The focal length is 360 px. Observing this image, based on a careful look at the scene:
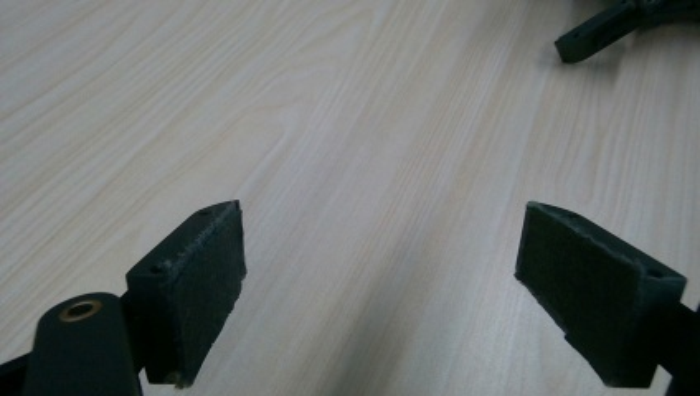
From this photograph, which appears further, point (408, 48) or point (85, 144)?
point (408, 48)

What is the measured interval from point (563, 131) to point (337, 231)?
0.483ft

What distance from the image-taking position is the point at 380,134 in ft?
0.662

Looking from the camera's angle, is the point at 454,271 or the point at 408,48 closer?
the point at 454,271

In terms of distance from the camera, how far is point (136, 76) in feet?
0.713

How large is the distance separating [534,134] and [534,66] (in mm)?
60

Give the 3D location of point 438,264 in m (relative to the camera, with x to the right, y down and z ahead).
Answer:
(0.041, 0.031, 0.166)

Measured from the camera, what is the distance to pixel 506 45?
24.6 centimetres

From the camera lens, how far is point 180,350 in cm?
6.6

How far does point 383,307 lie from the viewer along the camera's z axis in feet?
0.508

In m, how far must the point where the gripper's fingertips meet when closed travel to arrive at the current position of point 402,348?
0.065

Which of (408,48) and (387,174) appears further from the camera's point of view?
(408,48)

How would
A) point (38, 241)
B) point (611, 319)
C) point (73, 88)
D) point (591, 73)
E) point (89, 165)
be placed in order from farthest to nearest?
point (591, 73) > point (73, 88) > point (89, 165) > point (38, 241) > point (611, 319)

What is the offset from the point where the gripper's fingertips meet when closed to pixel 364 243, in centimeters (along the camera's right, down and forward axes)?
(-0.3, 1.4, 5.6)

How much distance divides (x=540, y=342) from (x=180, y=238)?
0.486 feet

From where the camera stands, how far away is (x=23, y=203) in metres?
0.172

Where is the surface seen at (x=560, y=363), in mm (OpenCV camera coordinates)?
(87, 68, 147)

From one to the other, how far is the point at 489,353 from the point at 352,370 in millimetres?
57

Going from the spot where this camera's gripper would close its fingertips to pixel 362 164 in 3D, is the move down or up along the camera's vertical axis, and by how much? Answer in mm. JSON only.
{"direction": "up", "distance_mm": 26}

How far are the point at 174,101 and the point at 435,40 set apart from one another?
0.569 ft

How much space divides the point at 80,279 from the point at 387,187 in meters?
0.146

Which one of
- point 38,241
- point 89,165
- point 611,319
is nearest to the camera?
point 611,319

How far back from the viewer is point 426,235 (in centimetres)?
17.2

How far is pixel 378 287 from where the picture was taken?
15.9 cm

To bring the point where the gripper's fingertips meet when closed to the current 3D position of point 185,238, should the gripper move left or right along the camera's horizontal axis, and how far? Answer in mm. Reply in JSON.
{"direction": "left", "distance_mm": 44}

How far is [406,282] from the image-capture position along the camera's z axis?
16.1 centimetres

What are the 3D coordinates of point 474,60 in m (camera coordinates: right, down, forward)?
(0.083, -0.092, 0.237)
